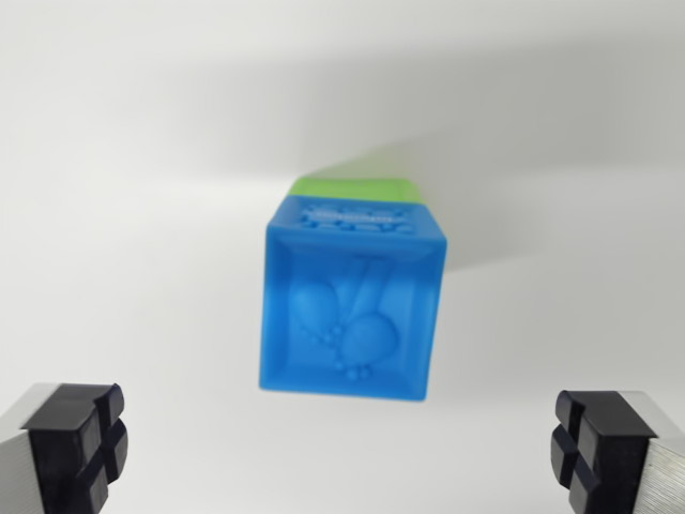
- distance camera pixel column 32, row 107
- I'd say 25.1 centimeters.
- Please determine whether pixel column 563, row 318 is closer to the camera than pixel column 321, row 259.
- Nope
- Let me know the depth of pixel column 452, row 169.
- Approximately 25.7 centimeters.
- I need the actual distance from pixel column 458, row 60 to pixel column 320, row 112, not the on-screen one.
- Approximately 6.6 centimeters.
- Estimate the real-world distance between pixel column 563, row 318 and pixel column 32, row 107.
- Around 27.5 centimeters, point to point.
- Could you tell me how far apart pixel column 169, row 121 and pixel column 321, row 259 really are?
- About 13.4 centimeters.
